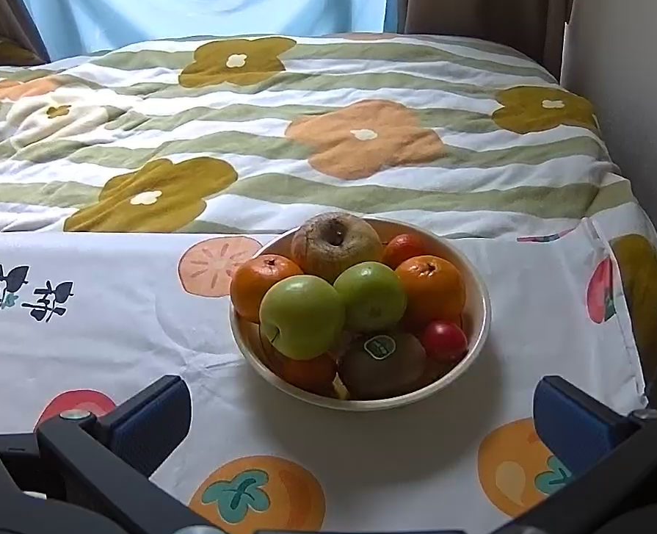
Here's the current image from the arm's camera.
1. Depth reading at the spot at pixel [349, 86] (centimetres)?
114.8
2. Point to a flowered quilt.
[233, 131]
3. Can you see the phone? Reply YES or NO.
NO
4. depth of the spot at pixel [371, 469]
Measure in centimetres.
35.2
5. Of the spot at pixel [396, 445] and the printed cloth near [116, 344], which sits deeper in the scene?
printed cloth near [116, 344]
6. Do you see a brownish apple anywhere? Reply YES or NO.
YES
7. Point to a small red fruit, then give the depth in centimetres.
[444, 341], 38.3 cm
